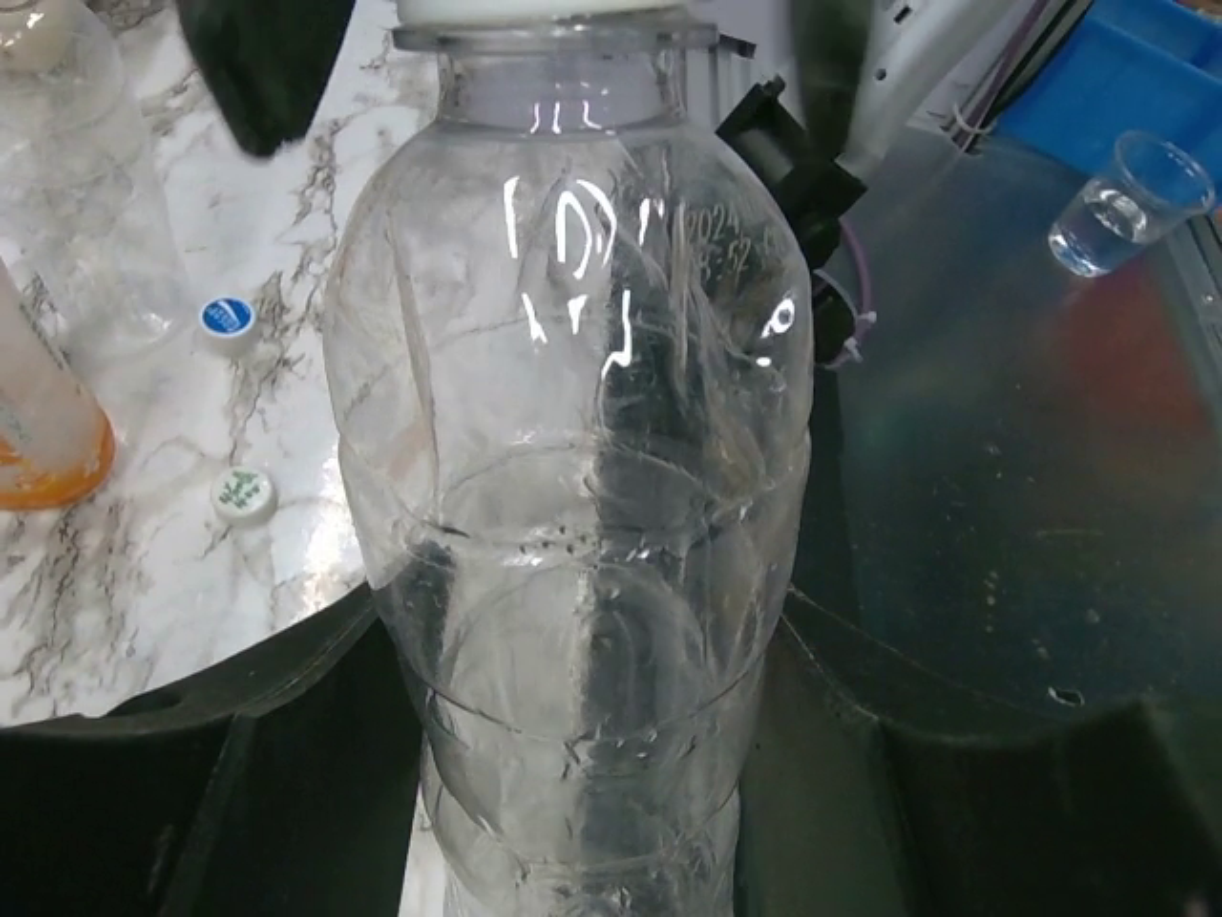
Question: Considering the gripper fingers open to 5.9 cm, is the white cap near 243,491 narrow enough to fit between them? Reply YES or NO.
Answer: YES.

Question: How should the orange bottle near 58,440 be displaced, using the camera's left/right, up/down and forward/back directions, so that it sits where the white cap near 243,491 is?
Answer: 5.2 cm to the right, 2.4 cm down, 5.9 cm forward.

